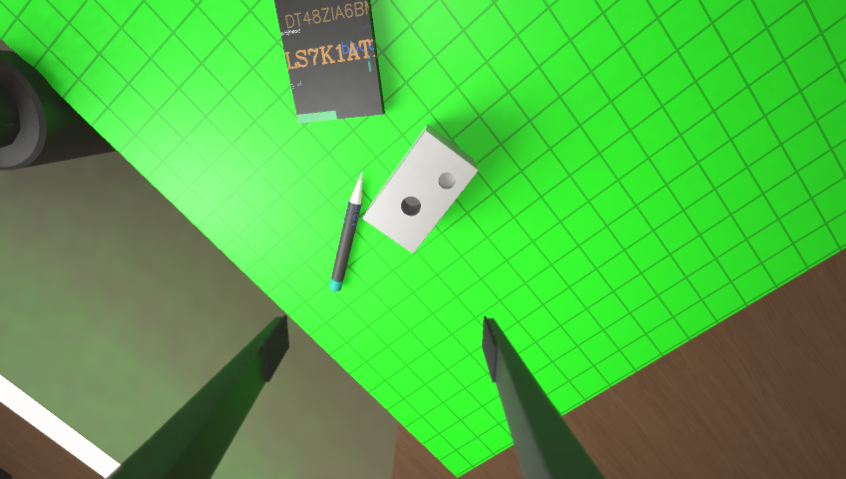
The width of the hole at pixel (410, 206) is 1.4cm.
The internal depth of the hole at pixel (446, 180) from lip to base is 0.8cm.
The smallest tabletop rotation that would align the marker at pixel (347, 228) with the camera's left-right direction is 74°.
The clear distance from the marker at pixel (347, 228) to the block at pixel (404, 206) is 0.9cm.
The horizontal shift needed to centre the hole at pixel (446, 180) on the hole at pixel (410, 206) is 3.1cm.
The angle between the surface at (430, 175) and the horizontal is 0°.
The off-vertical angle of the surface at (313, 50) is 77°.
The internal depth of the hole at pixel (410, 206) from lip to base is 2.8cm.
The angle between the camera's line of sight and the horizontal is 71°.
